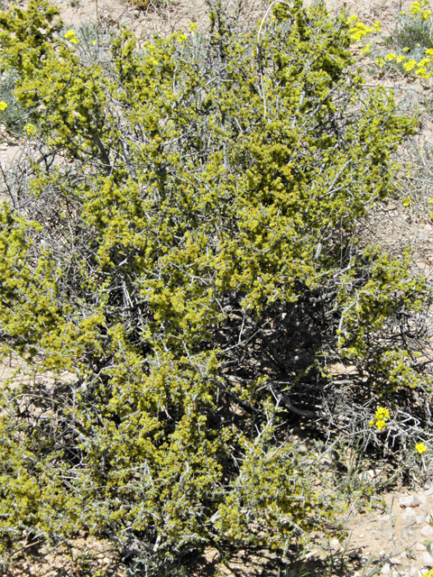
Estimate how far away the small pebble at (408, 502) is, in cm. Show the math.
Opposite edges: (398, 503), (420, 501)
Real span ≈ 14.0 cm
Apparent span = √((420 - 398)² + (503 - 501)²) = 22 px
Focal length ≈ 520 px
Distance from the camera = focal length × real span / apparent span = 520 × 14.0 / 22 = 330.9 cm
